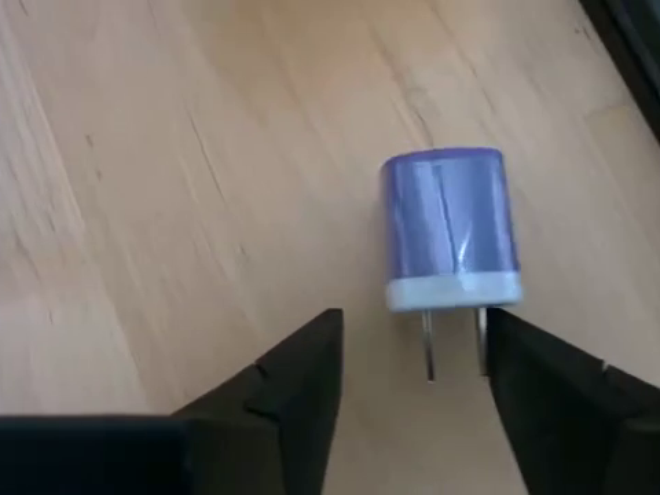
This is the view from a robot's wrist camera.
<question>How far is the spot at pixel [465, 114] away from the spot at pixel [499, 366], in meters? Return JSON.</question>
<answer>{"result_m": 0.074}</answer>
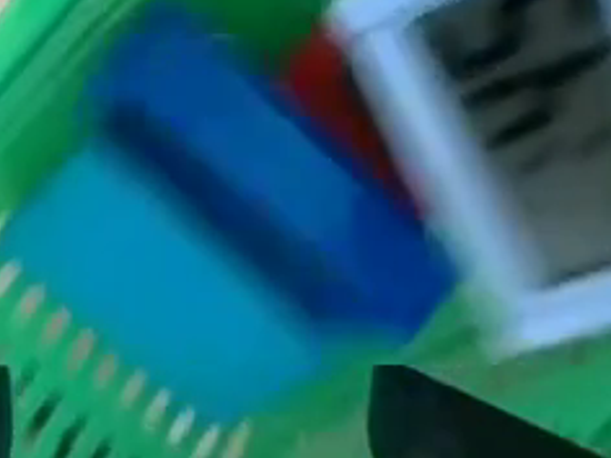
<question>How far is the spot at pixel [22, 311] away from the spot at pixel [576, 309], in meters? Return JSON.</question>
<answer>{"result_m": 0.089}</answer>
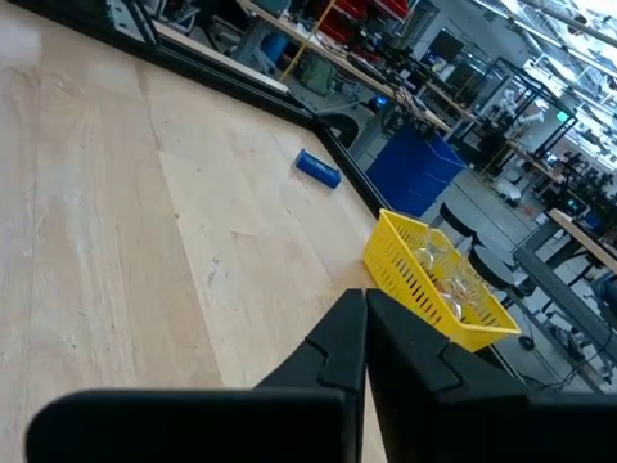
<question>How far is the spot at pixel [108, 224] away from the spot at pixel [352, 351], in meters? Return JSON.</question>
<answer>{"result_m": 0.257}</answer>
